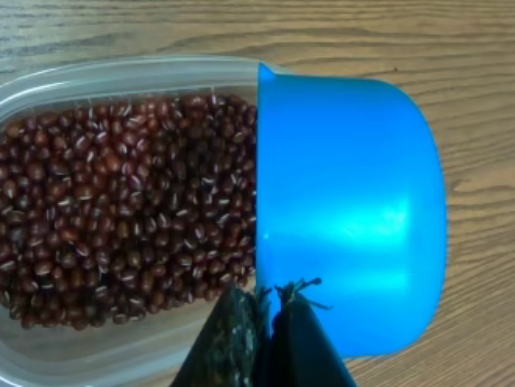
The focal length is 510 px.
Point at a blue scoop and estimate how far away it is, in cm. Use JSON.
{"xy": [351, 197], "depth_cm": 10.9}
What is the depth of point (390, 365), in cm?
35.3
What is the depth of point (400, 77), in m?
0.36
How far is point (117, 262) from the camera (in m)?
0.20
